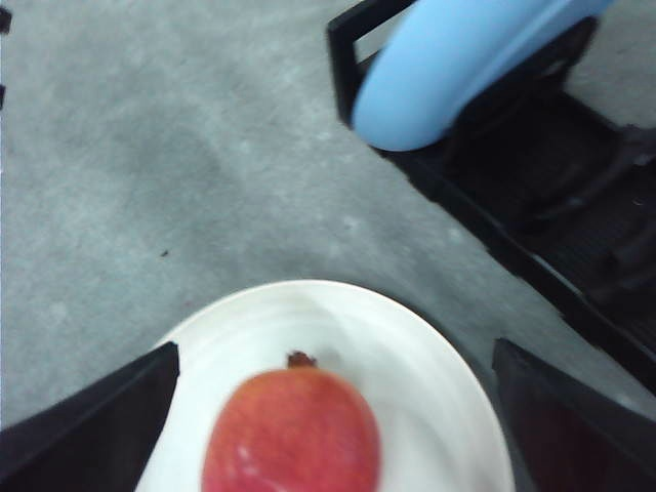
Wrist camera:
Is it pixel x=443, y=91 or pixel x=336, y=152 that's farther from the camera?
Answer:
pixel x=336, y=152
From this vantage point, how far off is pixel x=315, y=23, in meters? Number only.
Answer:
0.376
Can you tell how far pixel x=395, y=414 is from the camera, in meters? Number only.
Answer:
0.243
what's the real distance pixel x=443, y=91 to pixel x=395, y=414
Use meters. Number only.
Answer:
0.161
Can you see whether pixel x=66, y=224 or pixel x=128, y=351 is farther from the camera?
Answer:
pixel x=66, y=224
Measure pixel x=72, y=323 to pixel x=315, y=23, straight line. Use meters. Number only.
Answer:
0.284
